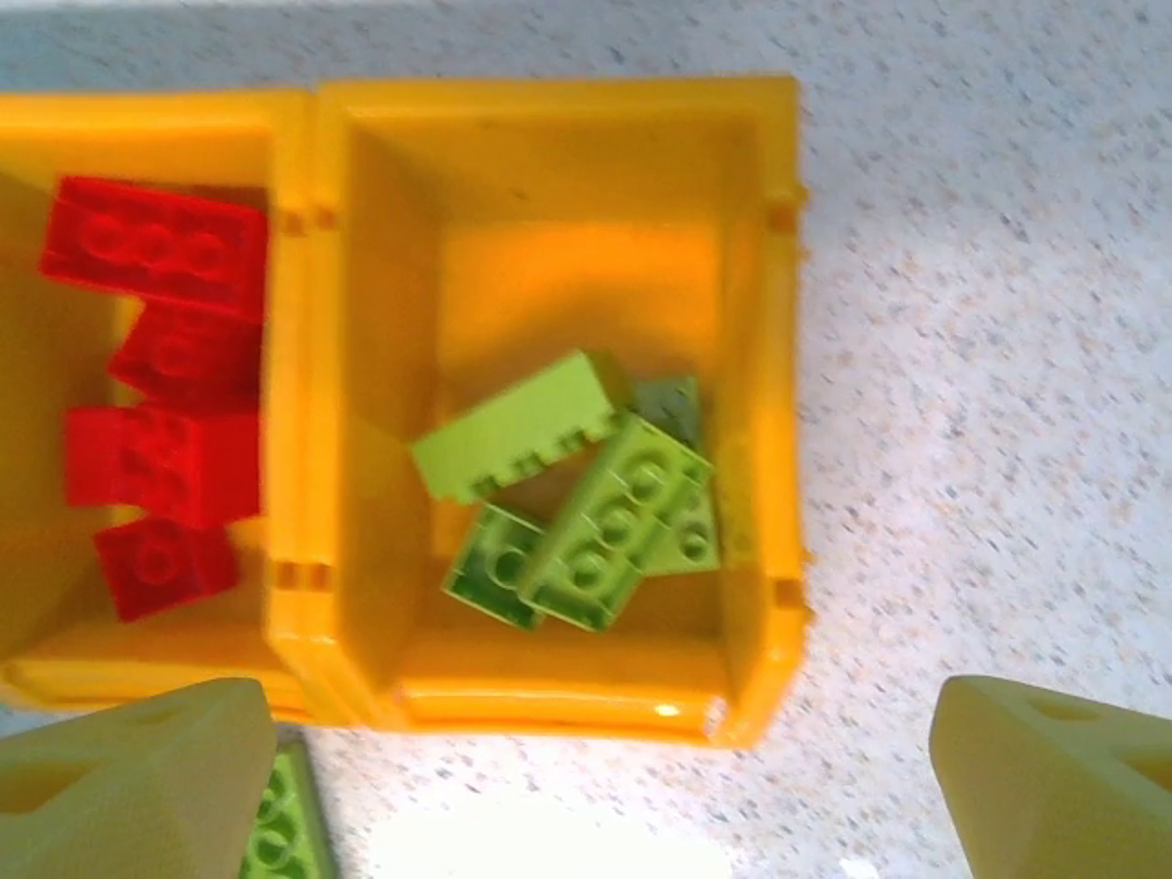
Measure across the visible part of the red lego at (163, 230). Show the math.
True span ≈ 3.3 cm
Edge pixels: (149, 300), (172, 192)
Span in pixels = √((172 − 149)² + (300 − 192)²) = 110 px
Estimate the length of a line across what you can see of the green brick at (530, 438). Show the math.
True span ≈ 2.6 cm
Edge pixels: (503, 390), (545, 466)
Span in pixels = √((545 − 503)² + (466 − 390)²) = 87 px
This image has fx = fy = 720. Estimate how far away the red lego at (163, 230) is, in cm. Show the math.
Depth = focal length × true span ÷ span in pixels = 720 × 3.3 ÷ 110 = 21.6 cm
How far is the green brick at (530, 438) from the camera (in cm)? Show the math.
Depth = focal length × true span ÷ span in pixels = 720 × 2.6 ÷ 87 = 21.5 cm
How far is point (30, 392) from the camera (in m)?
0.223
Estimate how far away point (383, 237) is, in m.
0.199
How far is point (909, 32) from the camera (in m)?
0.241
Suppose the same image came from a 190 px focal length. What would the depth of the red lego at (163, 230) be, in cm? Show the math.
Depth = focal length × true span ÷ span in pixels = 190 × 3.3 ÷ 110 = 5.7 cm
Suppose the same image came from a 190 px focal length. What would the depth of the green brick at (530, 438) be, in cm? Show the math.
Depth = focal length × true span ÷ span in pixels = 190 × 2.6 ÷ 87 = 5.7 cm
